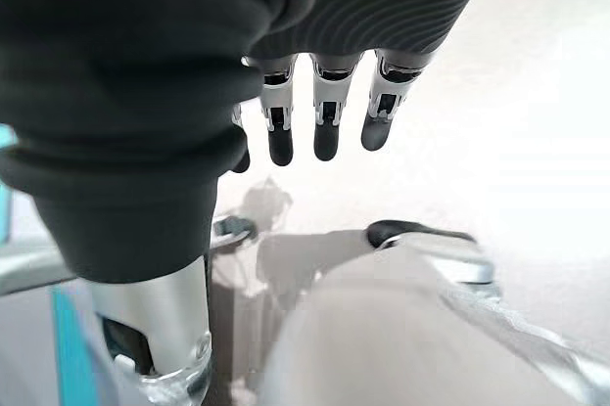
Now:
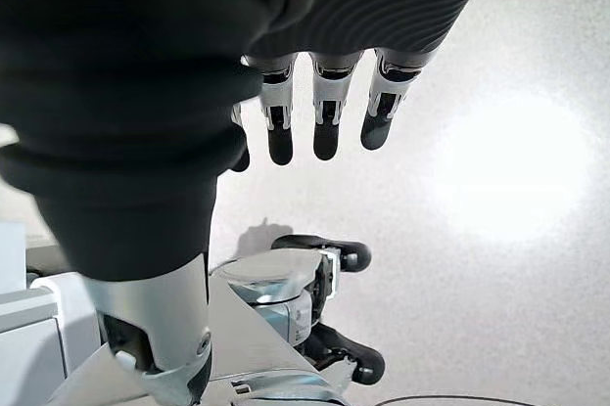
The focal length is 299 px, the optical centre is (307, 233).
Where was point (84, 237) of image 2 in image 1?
on the gripper
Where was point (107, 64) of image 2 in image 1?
on the gripper
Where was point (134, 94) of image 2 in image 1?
on the gripper
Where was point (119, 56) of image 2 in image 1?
on the gripper
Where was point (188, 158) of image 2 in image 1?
on the gripper
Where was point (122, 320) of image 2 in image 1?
on the gripper
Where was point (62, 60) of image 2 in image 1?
on the gripper
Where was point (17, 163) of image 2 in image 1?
on the gripper
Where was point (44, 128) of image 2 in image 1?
on the gripper
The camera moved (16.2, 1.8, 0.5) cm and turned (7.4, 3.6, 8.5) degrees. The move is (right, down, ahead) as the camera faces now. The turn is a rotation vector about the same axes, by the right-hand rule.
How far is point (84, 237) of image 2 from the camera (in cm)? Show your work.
In image 1: it moves with the camera, so can't triangulate
Depth by eye ≈ 5.2 cm
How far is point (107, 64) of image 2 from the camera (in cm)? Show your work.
In image 1: it moves with the camera, so can't triangulate
Depth by eye ≈ 3.9 cm
